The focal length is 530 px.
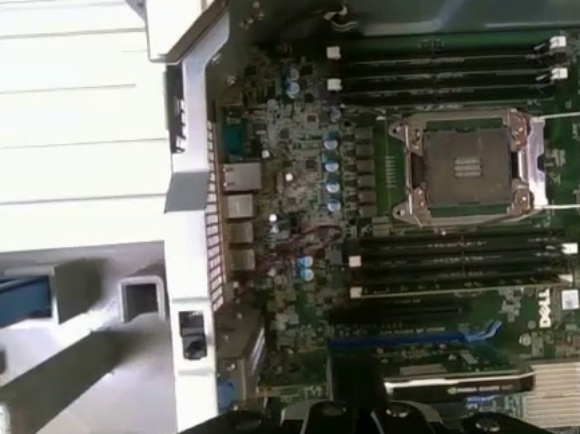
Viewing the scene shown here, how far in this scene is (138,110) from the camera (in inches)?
14.94

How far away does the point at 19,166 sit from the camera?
38.5 centimetres

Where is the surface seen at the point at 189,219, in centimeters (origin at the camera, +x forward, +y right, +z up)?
(20.9, -3.9, -0.1)

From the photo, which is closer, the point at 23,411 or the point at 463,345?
the point at 23,411

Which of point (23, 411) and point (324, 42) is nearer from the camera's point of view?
point (23, 411)

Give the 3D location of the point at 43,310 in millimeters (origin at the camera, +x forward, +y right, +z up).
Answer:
(346, -159, -60)

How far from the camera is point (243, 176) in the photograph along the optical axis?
32.7 cm

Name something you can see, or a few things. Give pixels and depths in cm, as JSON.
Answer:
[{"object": "table", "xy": [22, 55], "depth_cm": 38.3}]

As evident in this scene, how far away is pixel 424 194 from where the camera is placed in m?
0.351

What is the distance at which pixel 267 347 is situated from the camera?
1.175 ft

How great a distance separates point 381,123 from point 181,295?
0.653ft

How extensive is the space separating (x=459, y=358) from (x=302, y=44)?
0.726 feet

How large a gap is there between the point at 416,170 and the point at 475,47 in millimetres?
91

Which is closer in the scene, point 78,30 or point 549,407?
point 549,407

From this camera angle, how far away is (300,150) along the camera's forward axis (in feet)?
1.161

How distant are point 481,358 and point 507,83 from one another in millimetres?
181

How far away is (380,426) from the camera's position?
11.1 centimetres

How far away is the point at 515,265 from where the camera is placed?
34.5 centimetres
